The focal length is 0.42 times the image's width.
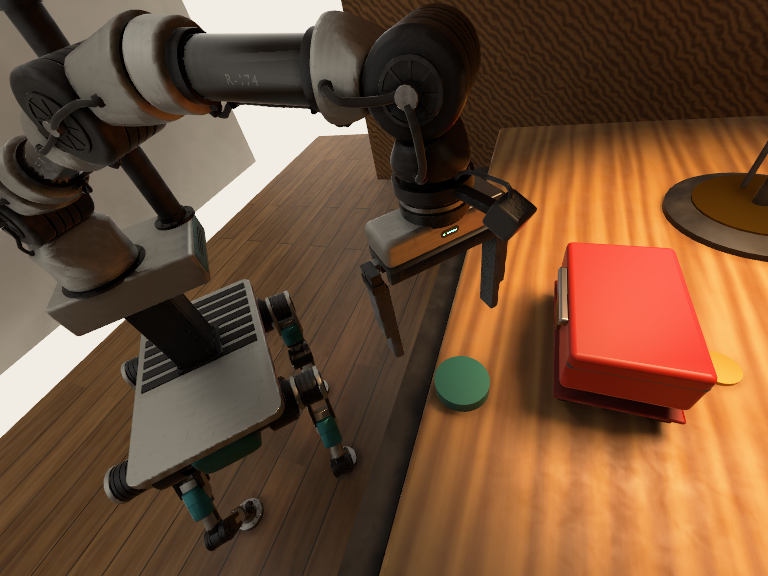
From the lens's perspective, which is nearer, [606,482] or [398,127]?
[398,127]

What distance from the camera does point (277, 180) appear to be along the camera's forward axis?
3.238 meters

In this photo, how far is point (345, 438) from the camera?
1.372 m

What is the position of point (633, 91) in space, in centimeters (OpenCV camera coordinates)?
(141.7, -111.6, 191.6)

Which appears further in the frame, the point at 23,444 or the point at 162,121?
the point at 23,444

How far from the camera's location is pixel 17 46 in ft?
6.261

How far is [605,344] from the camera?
19.03 inches

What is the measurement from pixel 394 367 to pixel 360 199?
5.207 feet

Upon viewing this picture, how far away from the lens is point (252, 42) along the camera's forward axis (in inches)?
9.67

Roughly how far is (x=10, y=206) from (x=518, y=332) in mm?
882

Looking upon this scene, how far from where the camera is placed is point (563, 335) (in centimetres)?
55.6

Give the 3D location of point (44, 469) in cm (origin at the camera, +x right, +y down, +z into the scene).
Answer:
(-152.3, 81.4, 151.4)

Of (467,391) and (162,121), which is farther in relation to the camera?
(467,391)

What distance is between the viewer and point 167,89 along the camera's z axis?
0.271 m

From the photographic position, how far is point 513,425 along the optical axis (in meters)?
0.576

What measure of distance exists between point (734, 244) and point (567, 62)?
1696mm

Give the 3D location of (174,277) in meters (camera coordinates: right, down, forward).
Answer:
(-0.420, -0.021, 0.676)

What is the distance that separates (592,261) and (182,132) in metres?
3.337

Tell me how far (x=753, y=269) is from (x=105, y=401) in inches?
98.45

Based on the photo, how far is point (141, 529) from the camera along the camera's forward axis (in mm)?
1267

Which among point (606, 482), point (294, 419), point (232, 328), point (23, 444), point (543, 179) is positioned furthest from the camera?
point (23, 444)

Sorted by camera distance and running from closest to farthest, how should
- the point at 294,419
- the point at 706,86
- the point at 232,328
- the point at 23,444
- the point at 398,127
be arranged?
1. the point at 398,127
2. the point at 294,419
3. the point at 232,328
4. the point at 23,444
5. the point at 706,86

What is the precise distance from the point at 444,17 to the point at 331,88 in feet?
0.267
